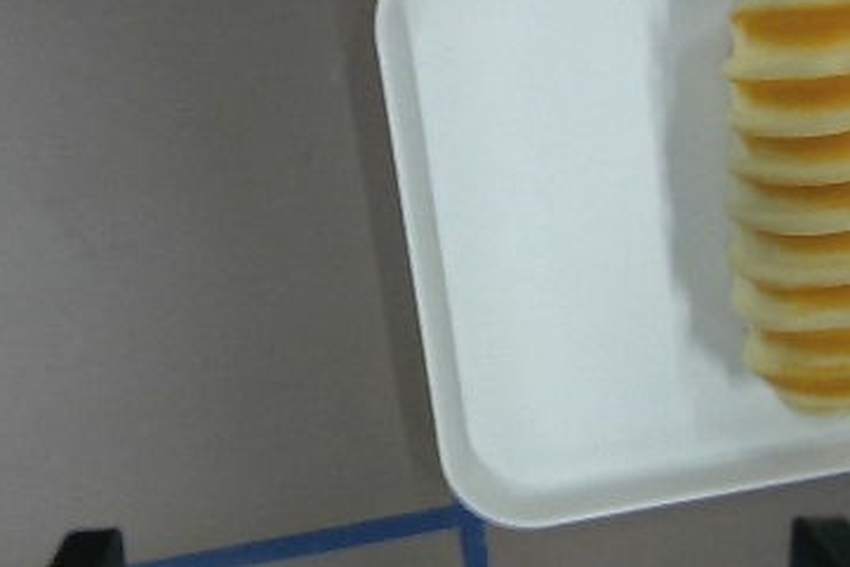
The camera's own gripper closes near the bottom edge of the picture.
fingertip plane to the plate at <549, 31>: 20.6cm
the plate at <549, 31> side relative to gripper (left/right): Right
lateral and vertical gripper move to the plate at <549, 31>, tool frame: Right 4.6cm, up 7.6cm
